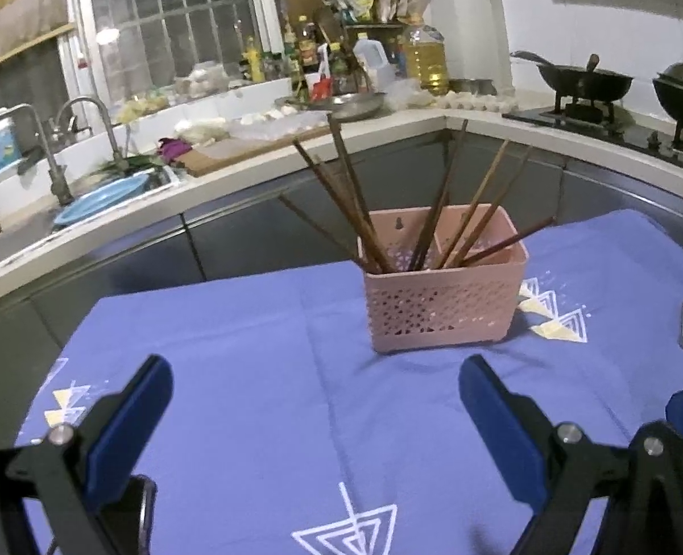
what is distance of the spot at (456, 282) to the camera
31.1cm

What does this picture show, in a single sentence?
It shows a robot gripper facing a pink basket of brown sticks on a cloth-covered table in a cluttered kitchen.

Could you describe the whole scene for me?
A table covered with a blue cloth with white and yellow triangle patterns stands in a kitchen, and a pink perforated basket holding several chopstick-like sticks sits on it. Behind it, a counter curves around the room with a sink on the left, bottles and food items in the corner, and dark pans on a stove at the right. Two dark gripper fingers with blue pads reach in from the bottom of the view.

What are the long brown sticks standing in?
The pink perforated basket

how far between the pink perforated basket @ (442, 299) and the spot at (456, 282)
2.3cm

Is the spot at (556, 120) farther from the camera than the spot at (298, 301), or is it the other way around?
The spot at (556, 120)

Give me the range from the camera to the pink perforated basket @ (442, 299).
32.4cm

